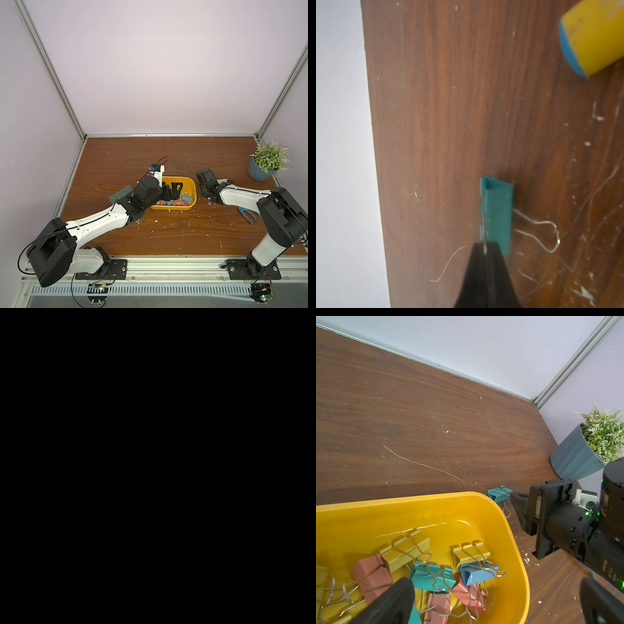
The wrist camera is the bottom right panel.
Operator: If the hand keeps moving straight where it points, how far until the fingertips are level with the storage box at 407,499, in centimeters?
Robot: Around 9.8 cm forward.
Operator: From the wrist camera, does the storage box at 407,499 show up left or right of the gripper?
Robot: From what I can see, left.
